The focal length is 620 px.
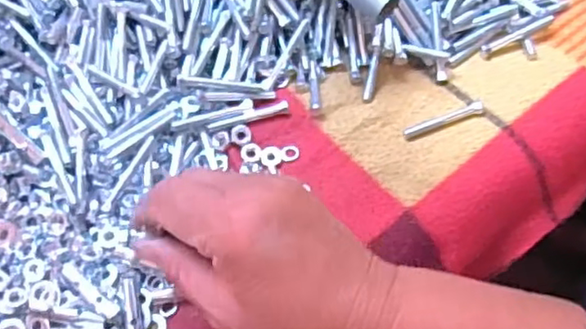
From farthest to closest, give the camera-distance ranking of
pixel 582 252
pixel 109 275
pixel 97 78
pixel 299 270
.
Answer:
pixel 582 252 > pixel 97 78 > pixel 109 275 > pixel 299 270

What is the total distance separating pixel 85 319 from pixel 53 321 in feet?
0.063

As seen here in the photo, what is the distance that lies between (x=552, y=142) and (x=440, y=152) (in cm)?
8.3

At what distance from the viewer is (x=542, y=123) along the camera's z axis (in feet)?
1.430

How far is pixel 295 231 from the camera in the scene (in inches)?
10.45

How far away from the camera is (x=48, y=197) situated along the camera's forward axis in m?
0.401

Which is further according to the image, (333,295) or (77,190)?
(77,190)

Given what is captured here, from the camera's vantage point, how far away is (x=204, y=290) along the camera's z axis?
0.282 metres

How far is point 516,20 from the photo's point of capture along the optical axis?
474mm

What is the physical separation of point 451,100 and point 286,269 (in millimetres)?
234

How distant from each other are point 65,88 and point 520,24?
33.5 cm

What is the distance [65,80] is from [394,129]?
23.0 cm

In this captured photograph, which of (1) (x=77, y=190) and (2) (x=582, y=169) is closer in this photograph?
(1) (x=77, y=190)

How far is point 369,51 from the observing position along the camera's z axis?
46.1cm

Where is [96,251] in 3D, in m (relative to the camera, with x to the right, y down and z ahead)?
(-0.122, 0.054, 0.390)

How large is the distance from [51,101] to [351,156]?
0.207 meters

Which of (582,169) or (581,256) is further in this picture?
(581,256)

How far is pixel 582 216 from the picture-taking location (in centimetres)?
82.1

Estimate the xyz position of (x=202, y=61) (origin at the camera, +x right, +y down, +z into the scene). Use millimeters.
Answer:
(-65, -74, 449)

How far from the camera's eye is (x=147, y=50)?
1.470 feet

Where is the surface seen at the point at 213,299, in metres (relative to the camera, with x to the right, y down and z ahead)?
(-0.036, 0.061, 0.280)

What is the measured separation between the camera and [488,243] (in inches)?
16.76

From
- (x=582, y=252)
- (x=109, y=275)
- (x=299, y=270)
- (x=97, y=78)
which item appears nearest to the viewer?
(x=299, y=270)
